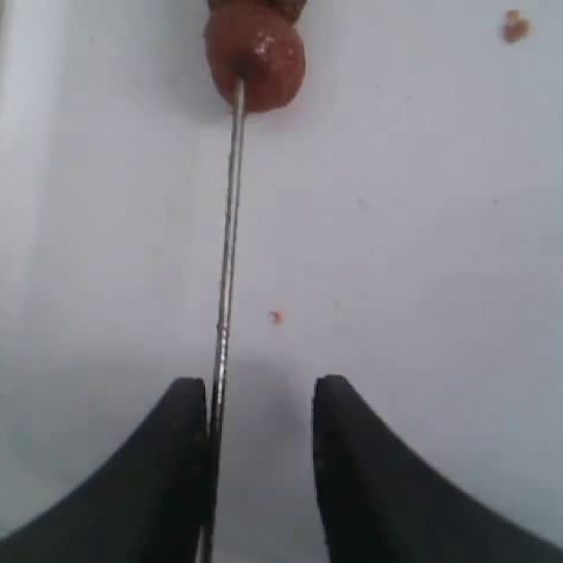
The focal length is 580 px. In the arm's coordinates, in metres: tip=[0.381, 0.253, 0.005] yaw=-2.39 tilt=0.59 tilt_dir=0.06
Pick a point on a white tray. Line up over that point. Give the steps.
White tray: pixel (435, 231)
Going straight down, the gripper lands at: (302, 398)
Offset right in the picture: about 0.030 m
Offset up in the picture: about 0.040 m
Picture right, in the arm's axes = (cos(yaw), sin(yaw)) = (cos(-2.39), sin(-2.39)) = (-0.731, -0.683)
Picture up, in the arm's axes = (-sin(yaw), cos(yaw)) = (0.683, -0.731)
Move = offset right * picture right + offset up * picture up = 0.030 * (-0.731, -0.683) + 0.040 * (0.683, -0.731) = (0.005, -0.050) m
New position = tip + move = (0.381, 0.253) + (0.005, -0.050) = (0.386, 0.203) m
Distance to move = sqrt(0.005^2 + (-0.050)^2) = 0.050 m
Lined up already (within 0.02 m)? 0.050 >= 0.02, so no
